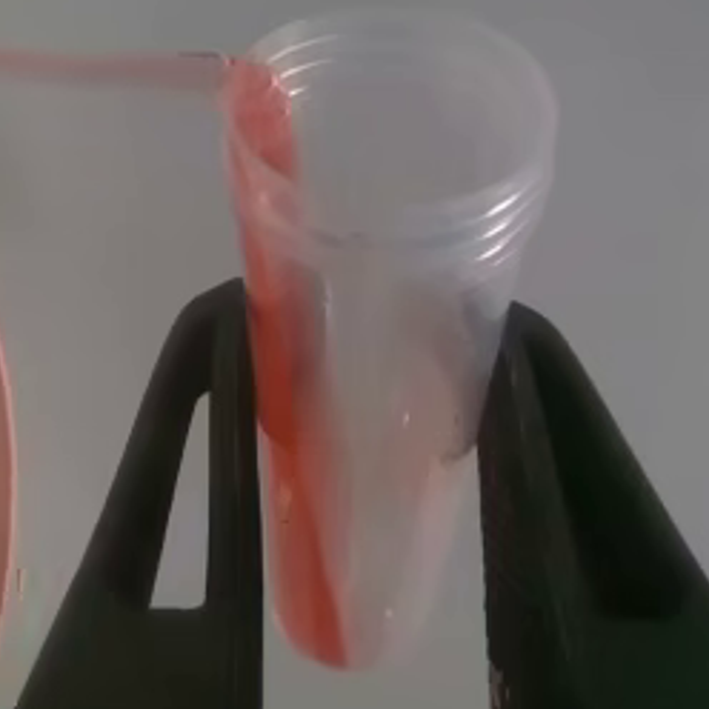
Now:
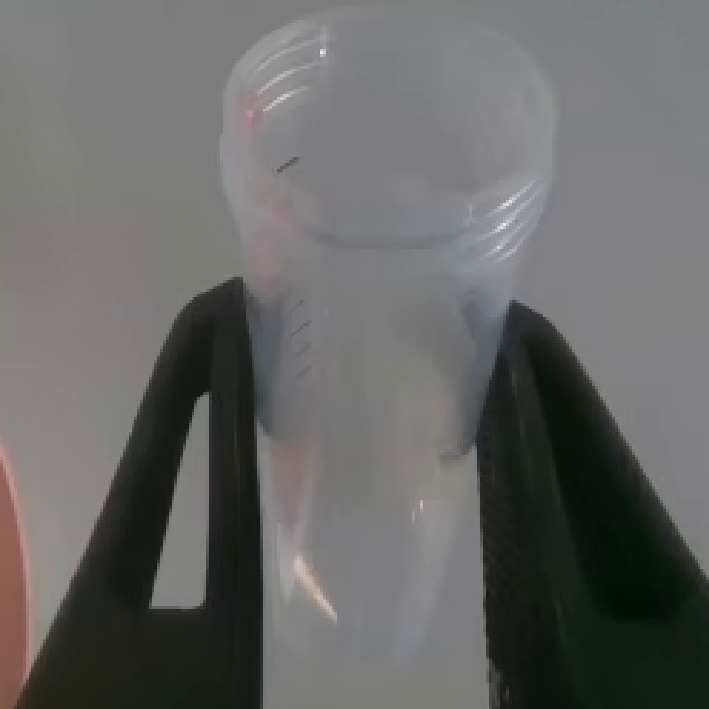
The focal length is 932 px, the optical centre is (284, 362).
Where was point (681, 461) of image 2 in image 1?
hidden
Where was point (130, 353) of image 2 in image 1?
[135, 338]
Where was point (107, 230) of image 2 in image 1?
[136, 213]
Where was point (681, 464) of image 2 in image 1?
hidden
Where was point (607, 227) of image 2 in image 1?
[617, 287]
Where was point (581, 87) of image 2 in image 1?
[615, 151]
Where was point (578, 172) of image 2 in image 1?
[599, 231]
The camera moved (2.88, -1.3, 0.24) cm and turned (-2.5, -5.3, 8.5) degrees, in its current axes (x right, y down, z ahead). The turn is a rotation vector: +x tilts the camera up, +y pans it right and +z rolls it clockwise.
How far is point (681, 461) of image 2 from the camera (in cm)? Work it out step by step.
Same point in image 1: hidden, so can't triangulate
Depth ≈ 30.7 cm
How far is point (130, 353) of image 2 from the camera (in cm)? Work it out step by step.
Same point in image 1: (135, 338)
Lens distortion: small
Without the rotation = (135, 338) rotated by (2.5, 5.3, -8.5) degrees = (217, 314)
Disparity in x = 217 - 130 = 87 px
Pixels from centre = 217 - 284 = -67 px
Depth = (focal length × move right - pixels from centre × move ahead) / disparity = (932 × 2.88 - (-67) × 0.24) / 87 = (2684.16 - (-16.08)) / 87 = 2700.24 / 87 = 31.0 cm
